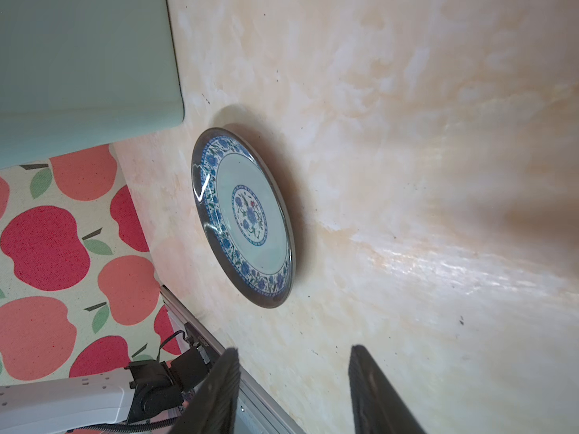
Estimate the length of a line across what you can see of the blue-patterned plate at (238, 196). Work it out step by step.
Actual span ≈ 14.7 cm
Edges: (214, 127), (273, 306)
Span in pixels = √((273 − 214)² + (306 − 127)²) = 188 px
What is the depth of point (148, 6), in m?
0.23
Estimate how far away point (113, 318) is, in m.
0.70
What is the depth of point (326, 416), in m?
0.25
